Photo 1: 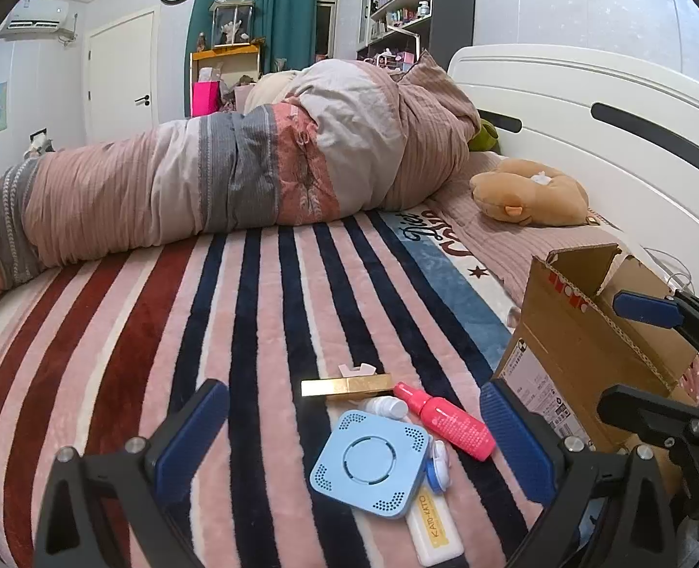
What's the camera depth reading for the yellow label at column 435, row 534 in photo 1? ~15.9 cm
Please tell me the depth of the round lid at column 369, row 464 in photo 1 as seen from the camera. ~19.8 cm
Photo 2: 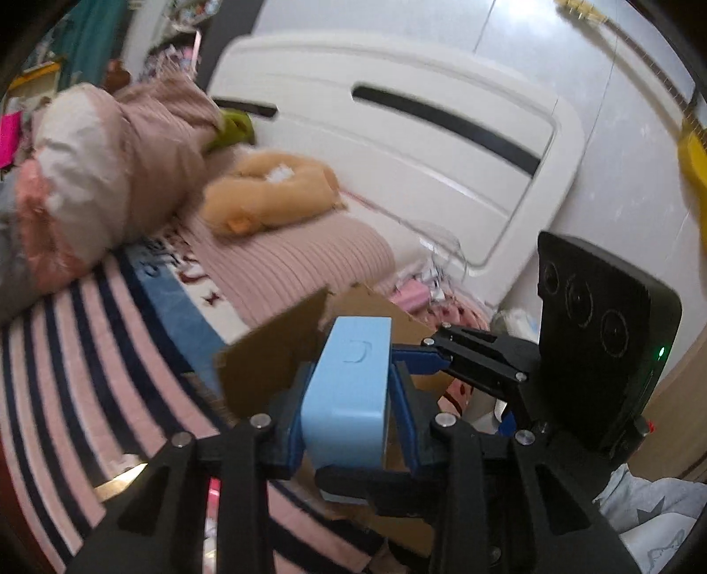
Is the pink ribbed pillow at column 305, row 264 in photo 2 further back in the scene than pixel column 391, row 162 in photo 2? no
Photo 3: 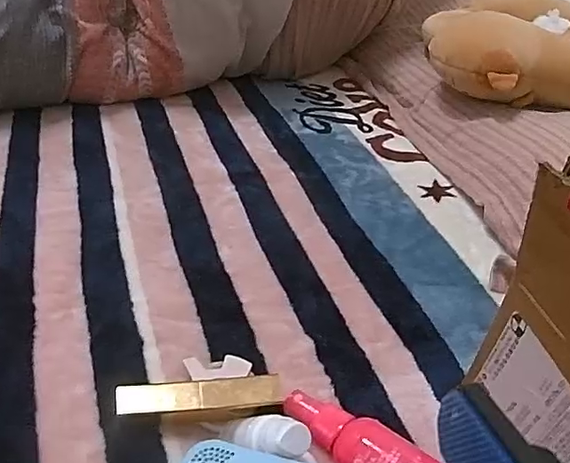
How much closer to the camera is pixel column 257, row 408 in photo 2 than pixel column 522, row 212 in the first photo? 19.7 cm
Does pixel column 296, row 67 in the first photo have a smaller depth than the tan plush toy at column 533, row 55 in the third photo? no
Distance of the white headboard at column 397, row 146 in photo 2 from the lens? ~60.7 cm
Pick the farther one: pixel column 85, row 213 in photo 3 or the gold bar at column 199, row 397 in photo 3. pixel column 85, row 213 in photo 3
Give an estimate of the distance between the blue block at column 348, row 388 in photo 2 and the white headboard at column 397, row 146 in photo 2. ~67.3 cm
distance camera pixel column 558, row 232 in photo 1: ~43.8 cm
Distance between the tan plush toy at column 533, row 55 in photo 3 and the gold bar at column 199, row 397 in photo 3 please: ~47.0 cm
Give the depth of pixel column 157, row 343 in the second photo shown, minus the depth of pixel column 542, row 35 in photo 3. -19.6 cm
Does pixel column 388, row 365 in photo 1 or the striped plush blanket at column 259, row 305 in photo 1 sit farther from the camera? the striped plush blanket at column 259, row 305 in photo 1
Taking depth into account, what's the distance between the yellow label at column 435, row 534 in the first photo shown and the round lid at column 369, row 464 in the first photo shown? ~8.1 cm
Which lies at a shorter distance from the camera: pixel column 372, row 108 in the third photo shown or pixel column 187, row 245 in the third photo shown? pixel column 187, row 245 in the third photo shown
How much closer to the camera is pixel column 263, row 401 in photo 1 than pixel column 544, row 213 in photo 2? 19.8 cm
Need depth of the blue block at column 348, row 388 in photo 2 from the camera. ~9.4 cm
